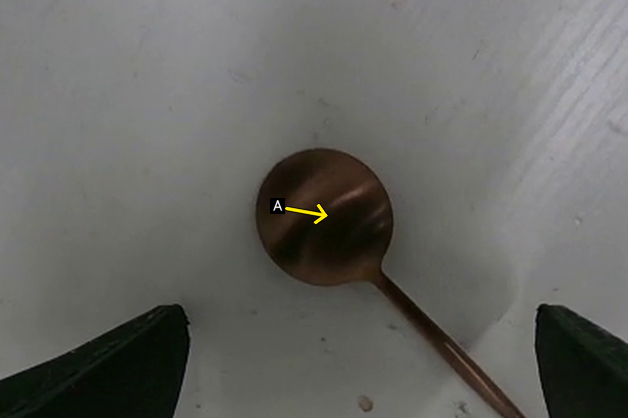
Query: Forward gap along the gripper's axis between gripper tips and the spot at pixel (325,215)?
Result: approx. 1.2 centimetres
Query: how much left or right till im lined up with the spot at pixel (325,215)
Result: left 0.6 centimetres
